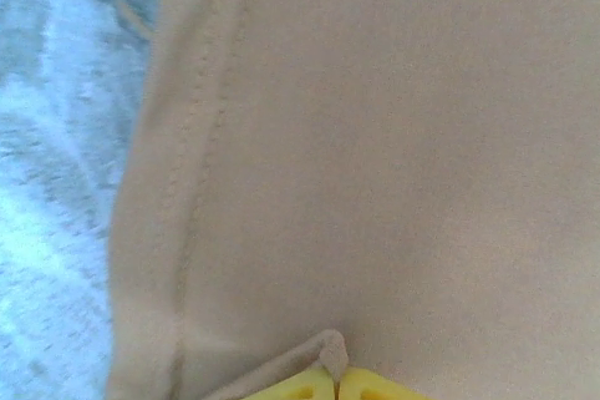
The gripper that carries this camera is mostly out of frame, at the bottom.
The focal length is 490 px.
Q: The cloth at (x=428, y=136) sits on which side of the fingers, left or right?
A: right
Q: How far to go forward till I'm level with the cloth (cm)?
A: around 2.8 cm
Q: In the tool frame, what's the up-or-down component of the offset to the cloth from the tool axis (cm)?
A: 4.3 cm up
